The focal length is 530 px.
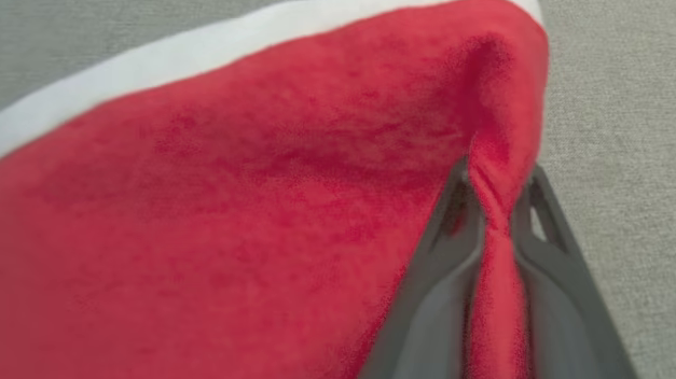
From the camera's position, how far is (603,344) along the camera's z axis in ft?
0.20

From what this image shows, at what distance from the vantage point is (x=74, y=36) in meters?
0.25

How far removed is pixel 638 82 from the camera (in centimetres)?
22.1

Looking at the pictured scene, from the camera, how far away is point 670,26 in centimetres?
24.9

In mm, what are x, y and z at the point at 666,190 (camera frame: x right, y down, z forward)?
(124, 2, 184)

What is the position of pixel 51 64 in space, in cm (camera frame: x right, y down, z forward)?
(-11.0, -5.0, 23.8)

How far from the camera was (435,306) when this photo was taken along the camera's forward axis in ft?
0.23

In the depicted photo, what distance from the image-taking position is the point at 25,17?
0.26 metres

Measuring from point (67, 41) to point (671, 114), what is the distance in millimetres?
258

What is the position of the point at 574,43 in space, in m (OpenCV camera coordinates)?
(0.113, -0.071, 0.239)

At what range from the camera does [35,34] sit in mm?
250

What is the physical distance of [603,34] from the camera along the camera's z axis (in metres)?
0.24

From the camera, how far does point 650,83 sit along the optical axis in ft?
0.72
